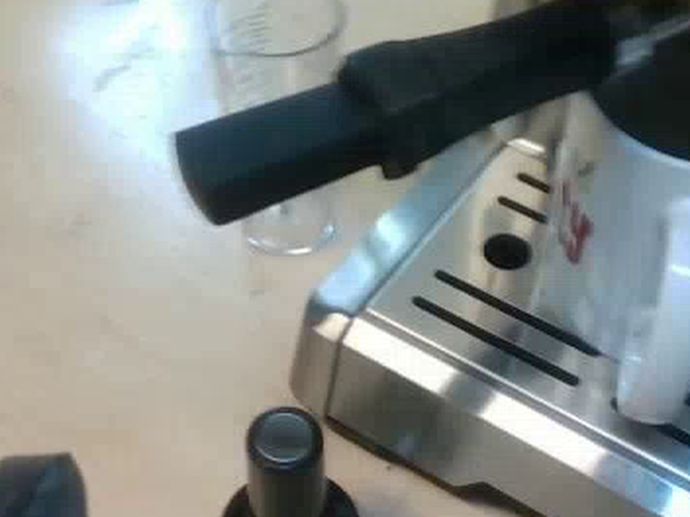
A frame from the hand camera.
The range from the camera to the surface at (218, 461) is 44.5 cm.
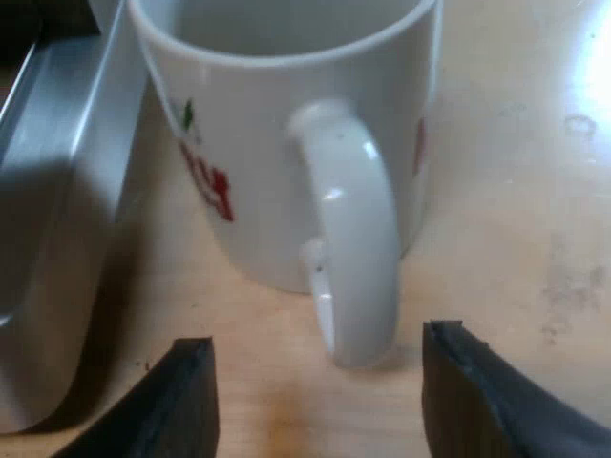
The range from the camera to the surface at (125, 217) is 22.9 cm.
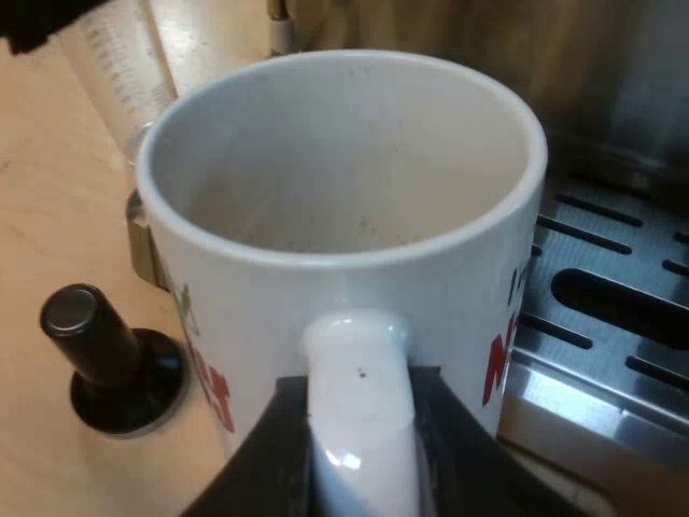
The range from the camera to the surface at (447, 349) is 12.4 cm.
